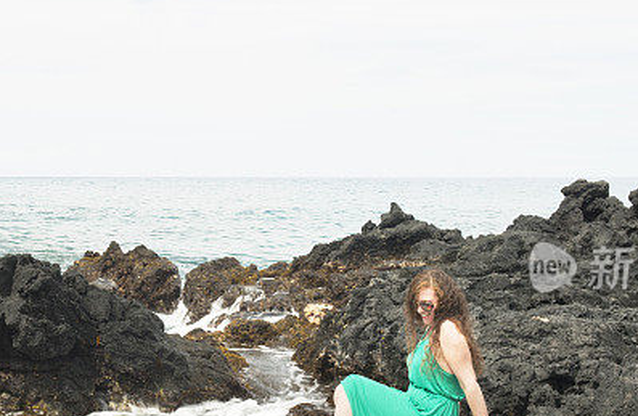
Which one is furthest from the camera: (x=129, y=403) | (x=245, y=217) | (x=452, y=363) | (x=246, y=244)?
(x=245, y=217)

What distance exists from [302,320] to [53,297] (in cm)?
671

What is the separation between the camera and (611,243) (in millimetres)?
12116

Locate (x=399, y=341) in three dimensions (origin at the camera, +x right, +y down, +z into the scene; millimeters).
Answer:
(765, 1288, 8111)

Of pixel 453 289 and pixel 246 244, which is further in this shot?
pixel 246 244

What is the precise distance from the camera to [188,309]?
57.4 feet

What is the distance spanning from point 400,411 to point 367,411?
0.91ft

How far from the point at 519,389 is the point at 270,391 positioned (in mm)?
5115

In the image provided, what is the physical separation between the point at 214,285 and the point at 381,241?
4048mm

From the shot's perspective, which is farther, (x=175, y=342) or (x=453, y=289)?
(x=175, y=342)

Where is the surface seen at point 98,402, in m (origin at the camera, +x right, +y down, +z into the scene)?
(-2.58, 2.28, 9.56)

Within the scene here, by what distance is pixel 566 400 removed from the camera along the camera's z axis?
6.49m

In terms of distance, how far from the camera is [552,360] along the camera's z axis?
6.72 metres

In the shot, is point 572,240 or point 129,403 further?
point 572,240

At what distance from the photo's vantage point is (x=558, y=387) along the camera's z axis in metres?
6.68

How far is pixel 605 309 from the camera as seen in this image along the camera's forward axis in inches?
378

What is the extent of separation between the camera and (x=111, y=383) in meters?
9.79

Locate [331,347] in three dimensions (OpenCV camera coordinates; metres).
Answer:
(0.17, 1.86, 11.11)

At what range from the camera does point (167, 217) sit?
171 ft

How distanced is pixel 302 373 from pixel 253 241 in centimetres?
2692

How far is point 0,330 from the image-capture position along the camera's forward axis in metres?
9.14

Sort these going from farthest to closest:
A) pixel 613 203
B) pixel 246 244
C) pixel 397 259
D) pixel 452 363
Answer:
1. pixel 246 244
2. pixel 397 259
3. pixel 613 203
4. pixel 452 363

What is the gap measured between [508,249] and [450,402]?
6299 mm
